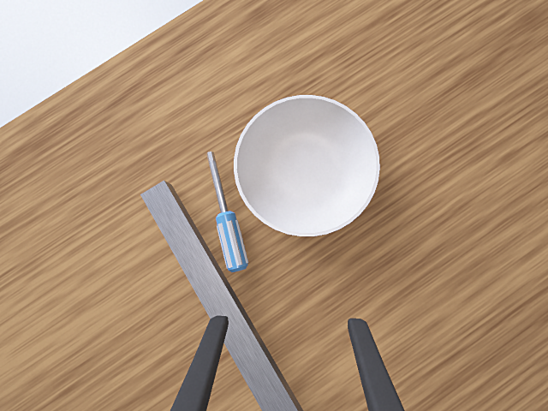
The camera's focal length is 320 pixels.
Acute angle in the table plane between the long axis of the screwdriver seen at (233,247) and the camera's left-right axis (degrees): 75
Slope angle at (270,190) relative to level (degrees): 22
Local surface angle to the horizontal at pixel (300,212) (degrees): 28
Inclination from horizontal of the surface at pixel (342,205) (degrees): 39
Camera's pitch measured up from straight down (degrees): 8
